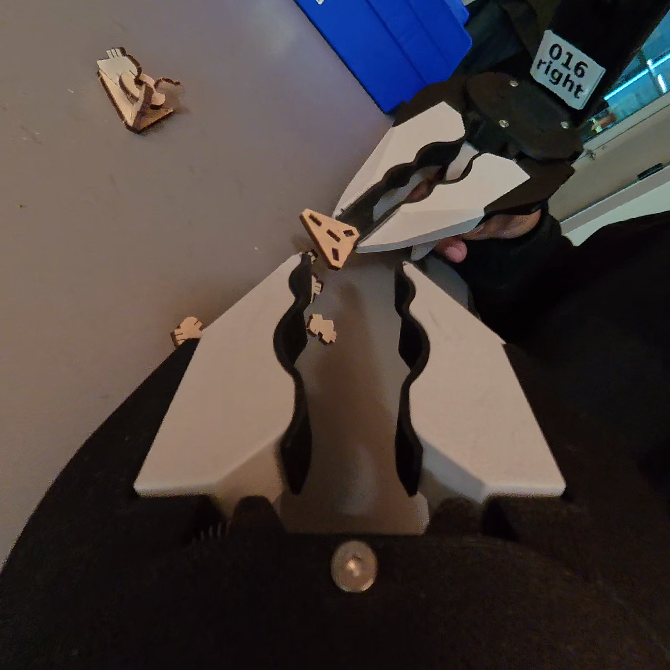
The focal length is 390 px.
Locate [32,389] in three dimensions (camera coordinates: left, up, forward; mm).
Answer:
(79, -13, 111)

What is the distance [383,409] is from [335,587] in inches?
6.24

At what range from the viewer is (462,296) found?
34.4 centimetres

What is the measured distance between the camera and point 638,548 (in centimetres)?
5.6

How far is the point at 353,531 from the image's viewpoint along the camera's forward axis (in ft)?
0.546

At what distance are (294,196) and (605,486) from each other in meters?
0.203

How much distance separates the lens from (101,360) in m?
0.125

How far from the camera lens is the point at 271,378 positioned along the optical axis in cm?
8.6

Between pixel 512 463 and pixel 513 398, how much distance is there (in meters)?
0.016

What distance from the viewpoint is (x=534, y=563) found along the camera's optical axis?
0.052 m

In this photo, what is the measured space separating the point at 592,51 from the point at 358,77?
0.248m

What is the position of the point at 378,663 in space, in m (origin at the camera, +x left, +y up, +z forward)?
(-0.005, -0.035, 0.046)

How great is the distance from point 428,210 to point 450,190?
1.9cm

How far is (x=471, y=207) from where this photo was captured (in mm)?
175

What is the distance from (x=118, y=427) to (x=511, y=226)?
0.911 feet

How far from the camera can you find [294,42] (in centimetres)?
30.3

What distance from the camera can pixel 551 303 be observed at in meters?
0.321

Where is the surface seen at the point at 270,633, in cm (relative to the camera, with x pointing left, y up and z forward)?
(0.7, -3.4, 4.8)
